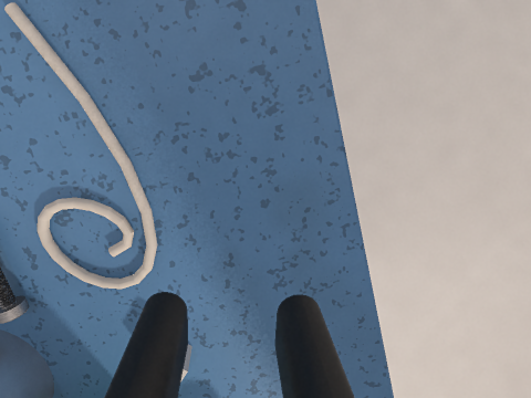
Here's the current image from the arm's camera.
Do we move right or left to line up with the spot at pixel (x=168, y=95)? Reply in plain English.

In the photo, the spot at pixel (x=168, y=95) is found to the left of the gripper.

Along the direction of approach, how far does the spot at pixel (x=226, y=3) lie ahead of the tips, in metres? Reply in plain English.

The axial distance from the jaws to the spot at pixel (x=226, y=3) is 0.110 metres.

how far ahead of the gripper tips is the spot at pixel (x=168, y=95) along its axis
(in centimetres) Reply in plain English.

The forward distance from the fingertips along the gripper's axis to the spot at pixel (x=168, y=95) is 10.9 centimetres.

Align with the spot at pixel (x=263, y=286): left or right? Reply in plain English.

The spot at pixel (x=263, y=286) lies to the gripper's right.

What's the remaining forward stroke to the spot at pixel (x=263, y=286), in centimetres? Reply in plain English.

Ignoring sideways offset, the spot at pixel (x=263, y=286) is ahead of the fingertips along the approach axis by 10.9 centimetres.

